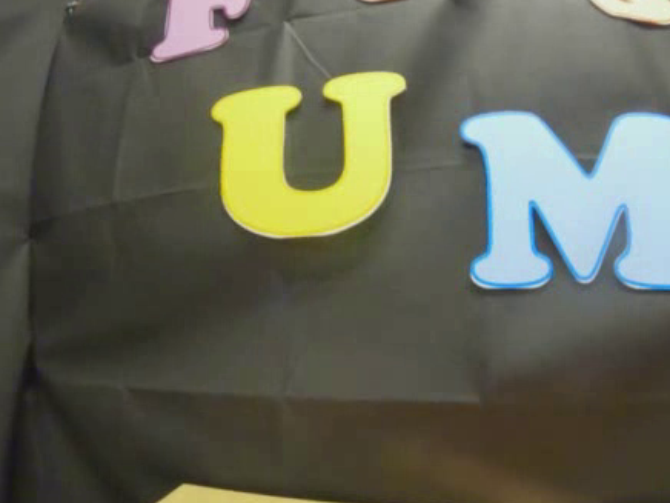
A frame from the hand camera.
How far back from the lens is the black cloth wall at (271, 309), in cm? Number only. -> 78.5
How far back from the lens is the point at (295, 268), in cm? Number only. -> 78.9
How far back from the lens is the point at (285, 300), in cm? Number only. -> 78.2
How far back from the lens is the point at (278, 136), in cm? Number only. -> 85.3
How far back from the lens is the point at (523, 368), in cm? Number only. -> 65.7
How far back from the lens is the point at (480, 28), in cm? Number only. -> 80.9
